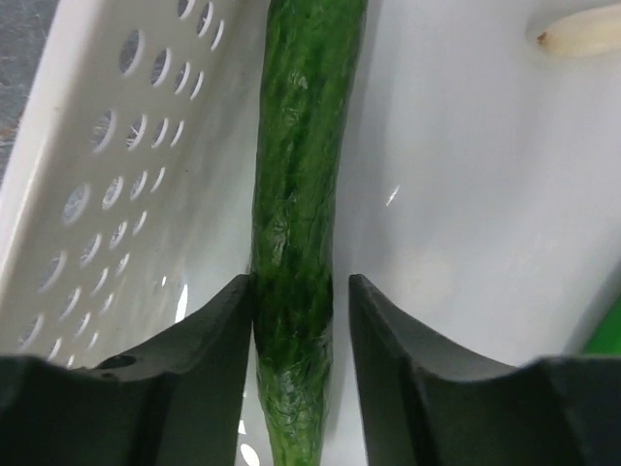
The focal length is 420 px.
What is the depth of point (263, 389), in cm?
13.8
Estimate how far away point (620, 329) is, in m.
0.16
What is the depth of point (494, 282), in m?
0.16
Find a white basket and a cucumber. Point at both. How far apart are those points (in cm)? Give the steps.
White basket: pixel (528, 159), depth ≈ 15.1 cm
Cucumber: pixel (313, 26), depth ≈ 11.2 cm
Difference in the image plane ≈ 8.4 cm
Depth difference = 15.1 - 11.2 = 3.9 cm
Straight-line distance = √(difference in the image plane² + depth difference²) = √(8.4² + 3.9²) = 9.3 cm
